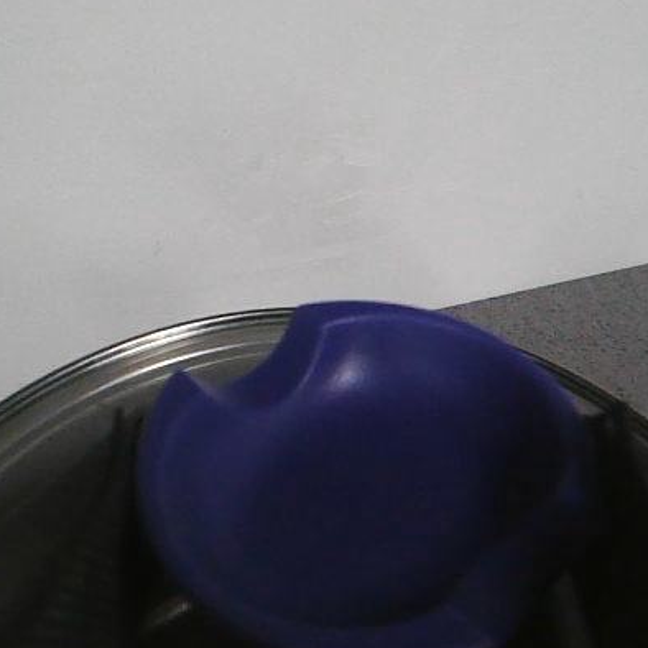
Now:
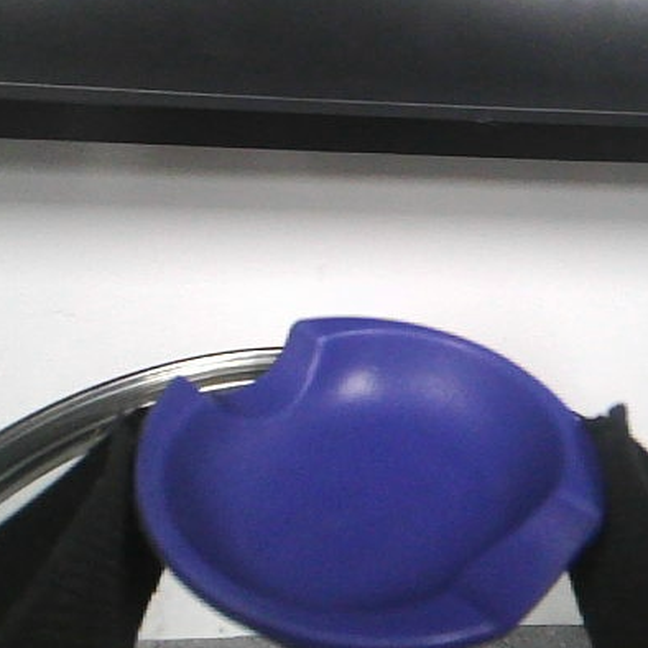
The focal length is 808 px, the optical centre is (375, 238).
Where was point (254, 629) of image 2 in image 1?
moved
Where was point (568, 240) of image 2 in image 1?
out of view
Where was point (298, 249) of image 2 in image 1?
out of view
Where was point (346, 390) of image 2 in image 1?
moved
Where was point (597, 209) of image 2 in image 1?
out of view
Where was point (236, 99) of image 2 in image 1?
out of view
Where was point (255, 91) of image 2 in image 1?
out of view
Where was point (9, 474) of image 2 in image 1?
moved
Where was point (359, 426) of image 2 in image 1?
moved
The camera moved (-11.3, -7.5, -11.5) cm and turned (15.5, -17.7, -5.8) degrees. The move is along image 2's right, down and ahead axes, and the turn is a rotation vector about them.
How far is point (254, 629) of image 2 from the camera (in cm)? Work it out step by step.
Same point in image 1: it moved, so can't triangulate
Estimated depth ≈ 8.5 cm
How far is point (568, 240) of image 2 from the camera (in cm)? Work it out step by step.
Same point in image 1: out of view, so can't triangulate
Estimated depth ≈ 43.0 cm
